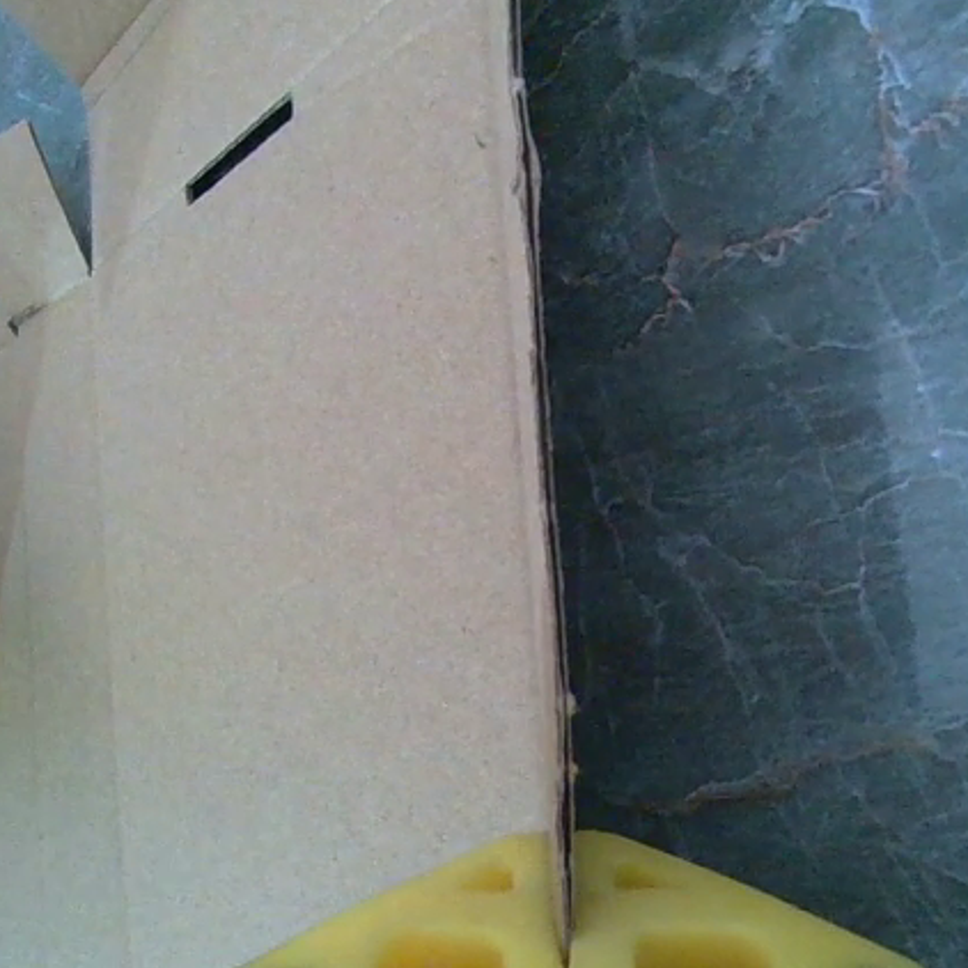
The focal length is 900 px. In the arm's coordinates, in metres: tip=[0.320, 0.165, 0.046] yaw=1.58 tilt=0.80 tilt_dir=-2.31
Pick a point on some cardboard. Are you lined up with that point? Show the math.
Cardboard: at (237, 494)
Going straight down, the gripper lands at: (712, 818)
Offset right in the image ≈ -0.095 m
Offset up in the image ≈ 0.048 m
Image right, in the arm's axes = (cos(yaw), sin(yaw)) = (cos(1.58), sin(1.58)) = (-0.009, 1.000)
Image up, in the arm's axes = (-sin(yaw), cos(yaw)) = (-1.000, -0.009)
Move = offset right * image right + offset up * image up = -0.095 * (-0.009, 1.000) + 0.048 * (-1.000, -0.009) = (-0.047, -0.095) m
Target = tip + move = (0.320, 0.165) + (-0.047, -0.095) = (0.273, 0.070) m
Length of the move = sqrt((-0.047)^2 + (-0.095)^2) = 0.106 m
Lined up (within 0.02 m)? 0.106 >= 0.02, so no
